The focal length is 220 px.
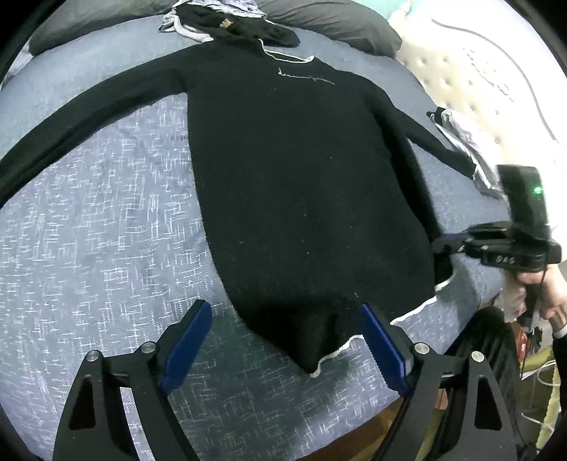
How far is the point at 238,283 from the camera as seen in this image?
0.17 meters

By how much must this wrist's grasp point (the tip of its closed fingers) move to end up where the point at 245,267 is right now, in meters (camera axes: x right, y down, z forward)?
(-0.031, -0.013, 0.044)

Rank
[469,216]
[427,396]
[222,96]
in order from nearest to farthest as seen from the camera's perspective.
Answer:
[427,396], [222,96], [469,216]

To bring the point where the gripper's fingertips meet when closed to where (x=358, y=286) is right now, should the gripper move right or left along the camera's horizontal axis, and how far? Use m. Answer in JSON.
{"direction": "right", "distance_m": 0.071}

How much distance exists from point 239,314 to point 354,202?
0.18 metres

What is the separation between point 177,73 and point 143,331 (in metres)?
0.32

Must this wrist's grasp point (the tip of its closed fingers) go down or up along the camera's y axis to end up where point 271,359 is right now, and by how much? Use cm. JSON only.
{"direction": "down", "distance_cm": 5.8}

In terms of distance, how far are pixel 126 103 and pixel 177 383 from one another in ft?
0.95

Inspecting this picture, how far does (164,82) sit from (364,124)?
32.8 centimetres

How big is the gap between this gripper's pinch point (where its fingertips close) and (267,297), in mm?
42

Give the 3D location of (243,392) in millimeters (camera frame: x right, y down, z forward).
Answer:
(-31, 114, 135)

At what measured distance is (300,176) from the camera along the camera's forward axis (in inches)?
9.03

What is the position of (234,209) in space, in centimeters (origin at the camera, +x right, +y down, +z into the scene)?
(-4.4, -2.9, 19.1)

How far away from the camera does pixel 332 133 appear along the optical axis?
28.3cm

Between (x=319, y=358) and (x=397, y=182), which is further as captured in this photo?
(x=397, y=182)

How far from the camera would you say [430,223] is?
27.0 centimetres

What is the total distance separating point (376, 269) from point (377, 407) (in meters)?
0.15

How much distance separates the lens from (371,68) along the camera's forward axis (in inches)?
24.40

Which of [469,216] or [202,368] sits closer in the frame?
[202,368]

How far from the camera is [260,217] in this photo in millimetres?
195

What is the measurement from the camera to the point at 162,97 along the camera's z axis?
0.21 m

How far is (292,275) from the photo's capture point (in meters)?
0.18

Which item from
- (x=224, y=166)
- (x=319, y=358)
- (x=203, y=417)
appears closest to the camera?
(x=203, y=417)

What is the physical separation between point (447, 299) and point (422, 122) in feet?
1.98

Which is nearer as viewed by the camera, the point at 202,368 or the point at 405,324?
the point at 202,368

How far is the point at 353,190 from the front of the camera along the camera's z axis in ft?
0.82

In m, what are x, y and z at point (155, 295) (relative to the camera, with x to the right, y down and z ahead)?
(-0.099, 0.042, 0.144)
